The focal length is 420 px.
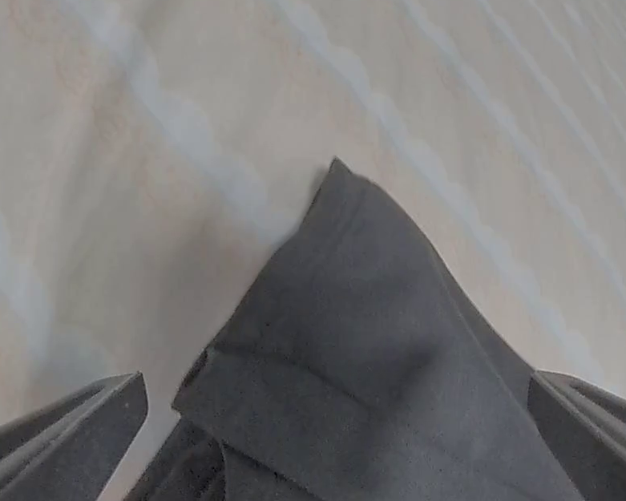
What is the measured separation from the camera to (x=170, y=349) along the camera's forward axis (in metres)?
0.126

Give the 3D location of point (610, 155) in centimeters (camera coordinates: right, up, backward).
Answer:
(25.2, 7.3, -29.6)

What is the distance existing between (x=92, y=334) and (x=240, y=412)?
0.165 ft

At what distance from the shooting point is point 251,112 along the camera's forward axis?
0.151 m

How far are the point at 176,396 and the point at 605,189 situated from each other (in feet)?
1.055

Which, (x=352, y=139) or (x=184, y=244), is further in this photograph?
(x=352, y=139)

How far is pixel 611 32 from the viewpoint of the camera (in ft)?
1.262

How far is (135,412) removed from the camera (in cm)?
9.6

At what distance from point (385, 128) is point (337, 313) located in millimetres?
87

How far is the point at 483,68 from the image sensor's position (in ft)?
0.748

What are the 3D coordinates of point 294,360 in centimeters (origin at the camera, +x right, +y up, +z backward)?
(-0.6, -3.6, -13.7)

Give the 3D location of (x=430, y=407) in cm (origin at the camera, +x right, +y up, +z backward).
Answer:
(4.5, -6.3, -15.8)

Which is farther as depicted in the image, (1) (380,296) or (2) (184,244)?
(1) (380,296)

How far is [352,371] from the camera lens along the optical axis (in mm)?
148

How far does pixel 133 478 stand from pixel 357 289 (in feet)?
0.315

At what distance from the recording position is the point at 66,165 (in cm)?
11.8

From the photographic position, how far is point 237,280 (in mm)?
139

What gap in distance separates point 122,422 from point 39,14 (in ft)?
0.442

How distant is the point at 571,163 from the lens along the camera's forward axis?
258mm

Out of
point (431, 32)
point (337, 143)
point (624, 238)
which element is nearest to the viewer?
point (337, 143)

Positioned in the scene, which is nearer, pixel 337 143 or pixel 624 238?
pixel 337 143

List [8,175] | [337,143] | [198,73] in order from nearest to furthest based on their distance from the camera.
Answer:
[8,175], [198,73], [337,143]

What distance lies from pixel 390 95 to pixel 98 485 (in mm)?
183
